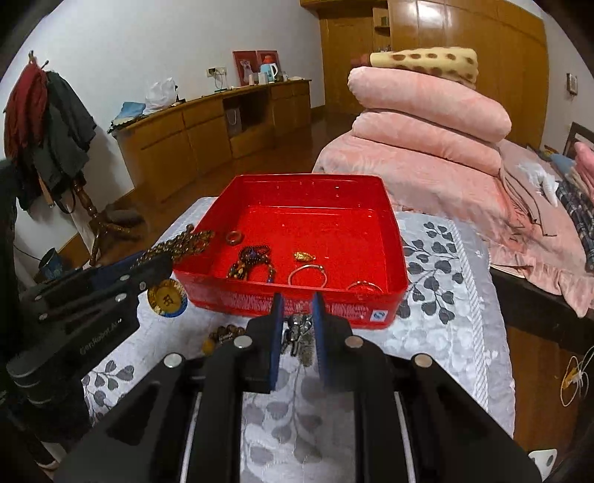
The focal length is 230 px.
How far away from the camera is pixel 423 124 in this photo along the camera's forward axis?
65.3 cm

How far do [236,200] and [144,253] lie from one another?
0.244m

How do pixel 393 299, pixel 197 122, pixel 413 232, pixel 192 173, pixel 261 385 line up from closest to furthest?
pixel 261 385 < pixel 393 299 < pixel 413 232 < pixel 197 122 < pixel 192 173

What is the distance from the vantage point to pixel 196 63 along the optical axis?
1463mm

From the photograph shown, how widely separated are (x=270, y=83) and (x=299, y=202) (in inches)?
81.38

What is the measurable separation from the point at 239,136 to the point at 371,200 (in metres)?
1.725

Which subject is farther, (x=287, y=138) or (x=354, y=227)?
(x=287, y=138)

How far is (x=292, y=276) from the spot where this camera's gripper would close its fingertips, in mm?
161

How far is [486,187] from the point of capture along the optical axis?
1.824ft

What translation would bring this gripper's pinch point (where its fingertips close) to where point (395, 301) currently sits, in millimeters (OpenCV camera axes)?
(87, 16, 59)

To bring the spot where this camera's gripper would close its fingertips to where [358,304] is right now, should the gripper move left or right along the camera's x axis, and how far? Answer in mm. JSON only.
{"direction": "right", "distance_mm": 53}

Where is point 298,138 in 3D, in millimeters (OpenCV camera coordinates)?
(2, -1115, 2242)

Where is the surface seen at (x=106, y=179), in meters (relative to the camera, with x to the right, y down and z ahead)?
(-1.495, -0.503, 1.259)

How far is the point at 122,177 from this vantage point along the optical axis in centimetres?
138.5

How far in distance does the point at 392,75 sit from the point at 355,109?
312.8cm

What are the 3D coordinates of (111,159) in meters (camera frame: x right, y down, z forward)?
(-1.448, -0.654, 1.240)

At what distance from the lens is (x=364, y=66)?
26.19 inches

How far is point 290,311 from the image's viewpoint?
0.725ft

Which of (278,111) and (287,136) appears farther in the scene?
(287,136)

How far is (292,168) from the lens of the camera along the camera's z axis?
5.551 feet

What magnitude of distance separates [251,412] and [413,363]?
0.177 metres

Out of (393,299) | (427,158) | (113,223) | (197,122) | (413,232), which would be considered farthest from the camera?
(197,122)

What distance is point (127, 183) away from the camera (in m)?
1.439

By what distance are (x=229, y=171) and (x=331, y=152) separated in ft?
3.941

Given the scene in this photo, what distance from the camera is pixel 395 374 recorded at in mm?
64

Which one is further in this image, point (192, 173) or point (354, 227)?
point (192, 173)

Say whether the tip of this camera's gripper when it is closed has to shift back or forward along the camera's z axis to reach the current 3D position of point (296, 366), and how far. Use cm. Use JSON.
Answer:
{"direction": "forward", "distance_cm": 7.3}
